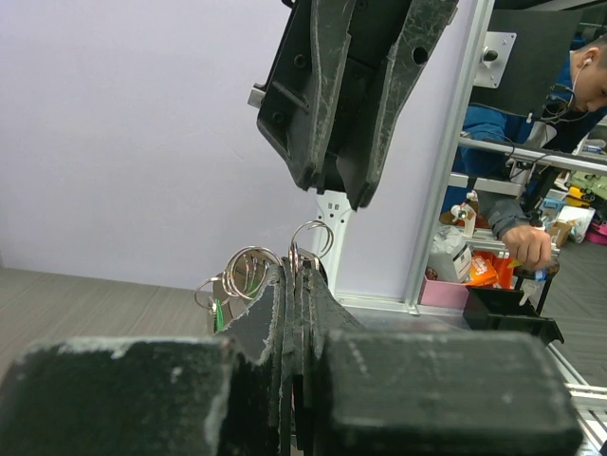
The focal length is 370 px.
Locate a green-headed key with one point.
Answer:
[219,312]

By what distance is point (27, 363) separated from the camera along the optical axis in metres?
0.033

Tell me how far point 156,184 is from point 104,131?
148 millimetres

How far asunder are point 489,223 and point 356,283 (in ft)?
1.226

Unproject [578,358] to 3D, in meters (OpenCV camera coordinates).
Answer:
(1.585, 0.743, 2.130)

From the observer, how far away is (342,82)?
194 millimetres

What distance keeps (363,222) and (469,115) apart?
0.353 meters

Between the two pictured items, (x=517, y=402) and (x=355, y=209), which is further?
(x=355, y=209)

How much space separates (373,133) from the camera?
0.152m

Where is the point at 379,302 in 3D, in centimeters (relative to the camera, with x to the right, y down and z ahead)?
(18.0, 17.3, 88.9)

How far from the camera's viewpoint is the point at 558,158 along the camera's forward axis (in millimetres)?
800

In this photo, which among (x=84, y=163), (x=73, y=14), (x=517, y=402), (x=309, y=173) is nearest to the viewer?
(x=517, y=402)

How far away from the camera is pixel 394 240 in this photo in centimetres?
86.0

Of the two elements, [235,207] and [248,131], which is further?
[235,207]

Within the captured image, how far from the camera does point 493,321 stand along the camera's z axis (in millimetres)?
762

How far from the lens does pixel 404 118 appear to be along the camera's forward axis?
76.1cm

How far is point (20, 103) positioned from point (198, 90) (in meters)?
0.370

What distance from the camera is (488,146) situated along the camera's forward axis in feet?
2.718
